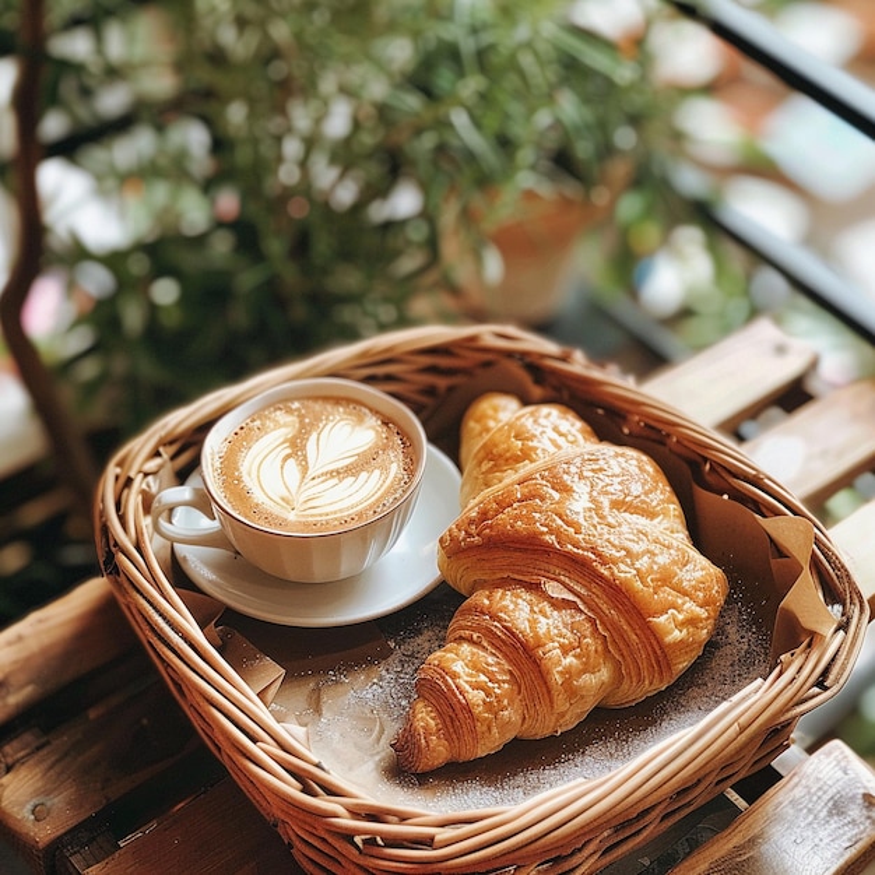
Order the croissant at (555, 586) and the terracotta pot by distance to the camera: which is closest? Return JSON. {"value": "croissant"}
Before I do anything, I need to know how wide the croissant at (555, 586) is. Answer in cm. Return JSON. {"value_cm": 11.3}
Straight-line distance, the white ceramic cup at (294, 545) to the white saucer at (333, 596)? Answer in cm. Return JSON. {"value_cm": 4.2}
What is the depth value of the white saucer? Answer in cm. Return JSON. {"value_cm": 72.4}
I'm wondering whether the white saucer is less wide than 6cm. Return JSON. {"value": false}
